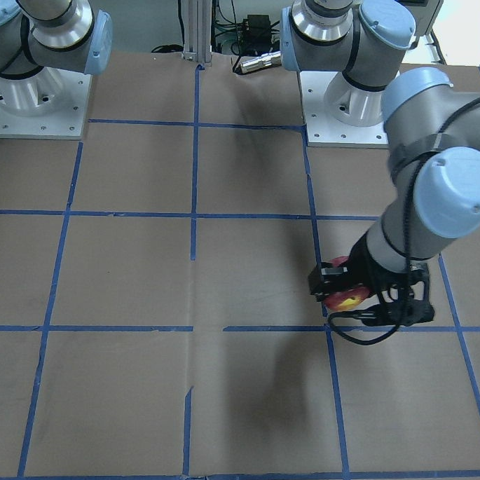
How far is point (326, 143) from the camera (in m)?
0.53
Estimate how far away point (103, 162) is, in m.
1.03
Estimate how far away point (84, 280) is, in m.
0.90
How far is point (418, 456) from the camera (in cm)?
76.5
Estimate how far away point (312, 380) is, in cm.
81.7
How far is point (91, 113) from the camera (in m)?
1.09
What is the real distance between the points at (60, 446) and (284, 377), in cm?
36.9
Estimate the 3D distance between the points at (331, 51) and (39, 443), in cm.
87.1
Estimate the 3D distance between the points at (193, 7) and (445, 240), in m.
0.73
